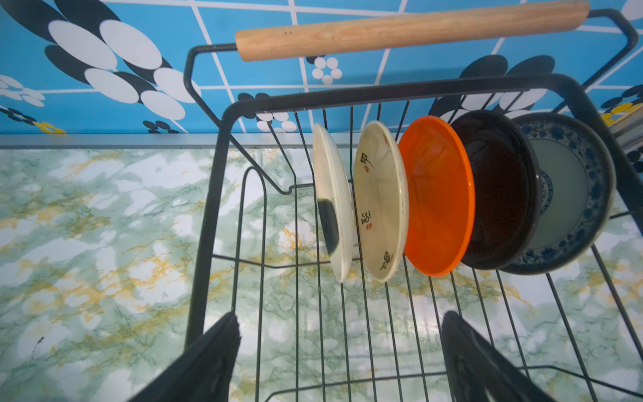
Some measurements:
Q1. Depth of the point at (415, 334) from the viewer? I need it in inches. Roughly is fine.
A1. About 10 in.

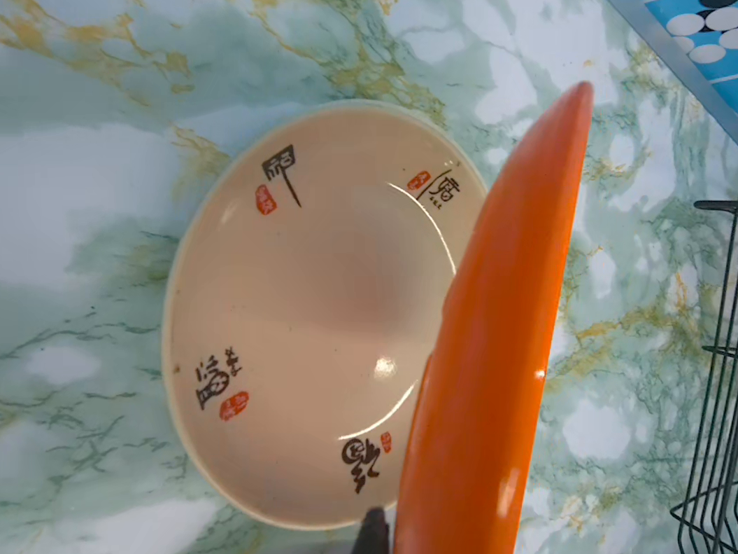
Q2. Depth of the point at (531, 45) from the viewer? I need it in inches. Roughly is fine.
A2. About 10 in.

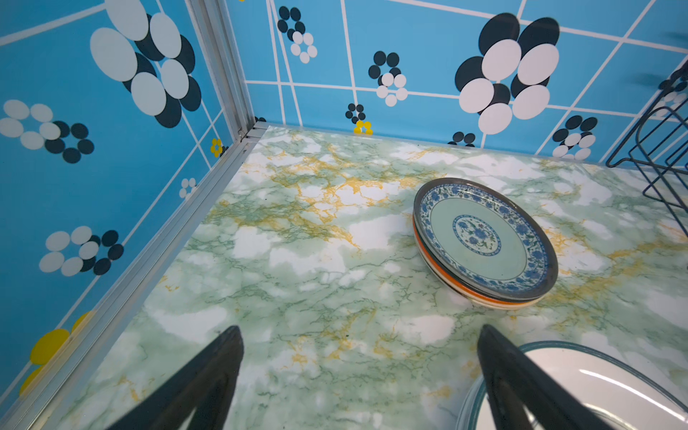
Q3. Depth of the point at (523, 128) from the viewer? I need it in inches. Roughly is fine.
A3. About 17 in.

